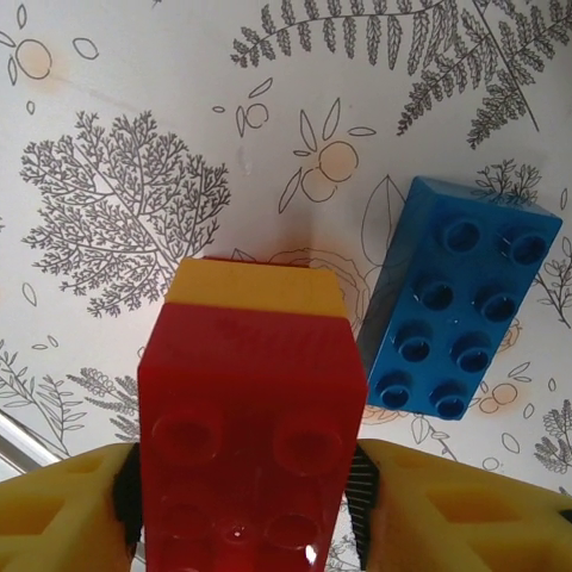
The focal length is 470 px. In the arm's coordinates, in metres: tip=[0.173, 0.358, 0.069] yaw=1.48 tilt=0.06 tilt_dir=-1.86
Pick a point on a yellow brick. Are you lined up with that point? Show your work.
Yellow brick: at (255, 290)
Spot straight below the gripper: (246, 462)
Error right in the picture ≈ 0.002 m
Error up in the picture ≈ 0.033 m
Picture right, in the arm's axes = (cos(yaw), sin(yaw)) = (cos(1.48), sin(1.48)) = (0.091, 0.996)
Picture up, in the arm's axes = (-sin(yaw), cos(yaw)) = (-0.996, 0.091)
Move = error right * picture right + error up * picture up = 0.002 * (0.091, 0.996) + 0.033 * (-0.996, 0.091) = (-0.033, 0.005) m
Goal = tip + move = (0.173, 0.358) + (-0.033, 0.005) = (0.140, 0.363) m
Distance to move = sqrt((-0.033)^2 + 0.005^2) = 0.033 m
Lined up (within 0.02 m)? 0.033 >= 0.02, so no
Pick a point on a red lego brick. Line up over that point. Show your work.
Red lego brick: at (243, 417)
Spot straight below the gripper: (246, 462)
Error right in the picture ≈ 0.001 m
Error up in the picture ≈ 0.024 m
Picture right, in the arm's axes = (cos(yaw), sin(yaw)) = (cos(1.48), sin(1.48)) = (0.091, 0.996)
Picture up, in the arm's axes = (-sin(yaw), cos(yaw)) = (-0.996, 0.091)
Move = error right * picture right + error up * picture up = 0.001 * (0.091, 0.996) + 0.024 * (-0.996, 0.091) = (-0.024, 0.003) m
Goal = tip + move = (0.173, 0.358) + (-0.024, 0.003) = (0.149, 0.361) m
Distance to move = sqrt((-0.024)^2 + 0.003^2) = 0.024 m
Already lined up (within 0.02 m)? 0.024 >= 0.02, so no
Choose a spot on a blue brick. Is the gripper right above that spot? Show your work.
Blue brick: at (458, 298)
Spot straight below the gripper: (246, 462)
Error right in the picture ≈ 0.053 m
Error up in the picture ≈ 0.019 m
Picture right, in the arm's axes = (cos(yaw), sin(yaw)) = (cos(1.48), sin(1.48)) = (0.091, 0.996)
Picture up, in the arm's axes = (-sin(yaw), cos(yaw)) = (-0.996, 0.091)
Move = error right * picture right + error up * picture up = 0.053 * (0.091, 0.996) + 0.019 * (-0.996, 0.091) = (-0.014, 0.055) m
Goal = tip + move = (0.173, 0.358) + (-0.014, 0.055) = (0.159, 0.413) m
Distance to move = sqrt((-0.014)^2 + 0.055^2) = 0.057 m
Lined up (within 0.02 m)? 0.057 >= 0.02, so no
